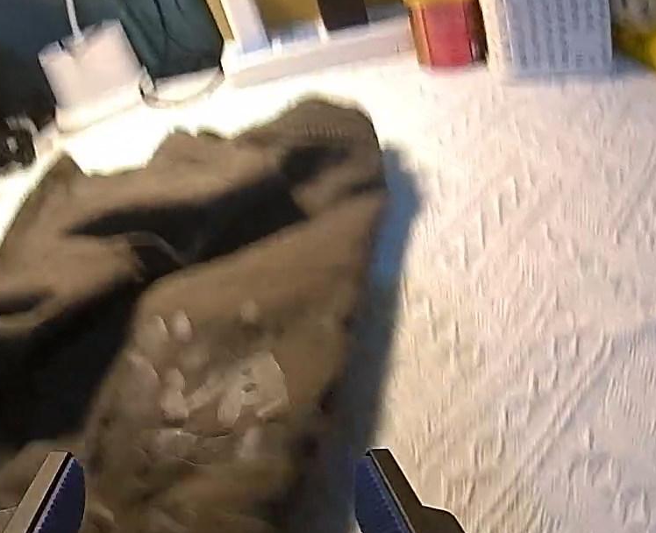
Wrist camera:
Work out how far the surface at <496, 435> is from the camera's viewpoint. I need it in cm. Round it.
Somewhere near 18 cm.
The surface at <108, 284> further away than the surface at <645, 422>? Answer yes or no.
Yes
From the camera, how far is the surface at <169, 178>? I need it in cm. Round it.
Looks like 28 cm.
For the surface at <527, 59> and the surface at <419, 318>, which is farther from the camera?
Farther: the surface at <527, 59>
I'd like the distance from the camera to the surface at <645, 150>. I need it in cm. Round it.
The depth is 27 cm.
